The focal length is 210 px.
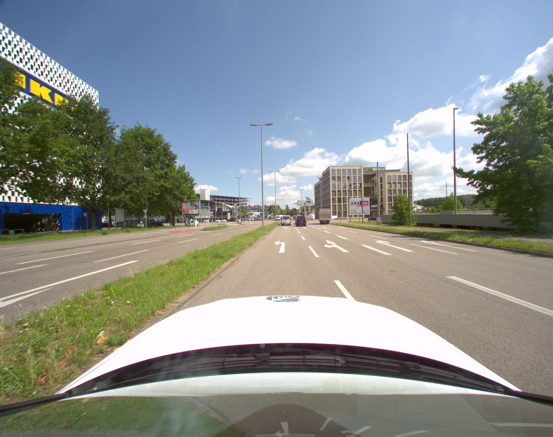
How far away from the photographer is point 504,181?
12.9 metres

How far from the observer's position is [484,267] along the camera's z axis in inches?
243

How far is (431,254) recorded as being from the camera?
8.31m

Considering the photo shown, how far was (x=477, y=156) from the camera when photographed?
15.2 metres

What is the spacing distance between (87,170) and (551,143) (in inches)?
1587

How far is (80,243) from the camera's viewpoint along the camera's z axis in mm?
16501

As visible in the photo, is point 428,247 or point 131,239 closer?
point 428,247

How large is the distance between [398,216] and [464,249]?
20.4 m

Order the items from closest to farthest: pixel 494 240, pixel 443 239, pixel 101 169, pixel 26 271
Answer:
1. pixel 26 271
2. pixel 494 240
3. pixel 443 239
4. pixel 101 169

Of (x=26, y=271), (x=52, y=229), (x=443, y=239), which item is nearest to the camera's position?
(x=26, y=271)

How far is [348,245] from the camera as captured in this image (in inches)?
444

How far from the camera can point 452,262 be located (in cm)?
684

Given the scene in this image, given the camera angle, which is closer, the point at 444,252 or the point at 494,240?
the point at 444,252

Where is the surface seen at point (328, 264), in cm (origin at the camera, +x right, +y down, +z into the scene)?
(158, 150, 673)

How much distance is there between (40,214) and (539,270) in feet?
184

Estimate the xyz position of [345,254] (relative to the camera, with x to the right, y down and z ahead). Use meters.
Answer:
(2.69, 1.50, 8.54)

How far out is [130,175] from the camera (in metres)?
28.7

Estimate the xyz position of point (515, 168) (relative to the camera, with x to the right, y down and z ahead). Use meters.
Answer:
(15.63, -3.19, 13.74)

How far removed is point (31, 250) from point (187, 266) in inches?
581

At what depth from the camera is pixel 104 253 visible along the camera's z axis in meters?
10.4

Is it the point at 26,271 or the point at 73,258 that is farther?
the point at 73,258

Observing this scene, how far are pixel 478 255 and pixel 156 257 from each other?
12773mm

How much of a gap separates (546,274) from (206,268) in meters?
8.72
